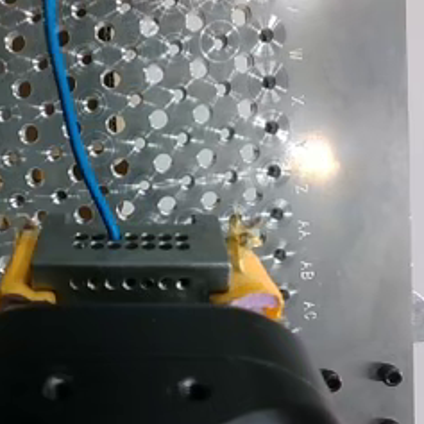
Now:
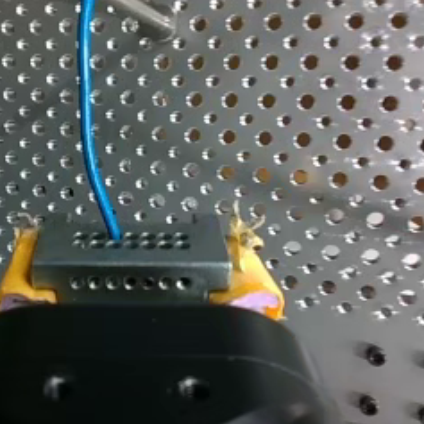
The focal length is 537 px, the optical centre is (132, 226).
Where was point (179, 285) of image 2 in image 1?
moved
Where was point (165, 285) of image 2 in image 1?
moved
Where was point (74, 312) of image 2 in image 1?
on the gripper
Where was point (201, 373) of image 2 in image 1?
on the gripper
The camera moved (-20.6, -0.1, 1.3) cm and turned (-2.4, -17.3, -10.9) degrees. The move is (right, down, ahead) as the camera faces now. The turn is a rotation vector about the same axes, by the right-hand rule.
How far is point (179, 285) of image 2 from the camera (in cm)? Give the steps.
In image 1: it moved, so can't triangulate
Estimated depth ≈ 11.6 cm
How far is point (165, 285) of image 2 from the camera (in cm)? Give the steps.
In image 1: it moved, so can't triangulate
Estimated depth ≈ 11.6 cm
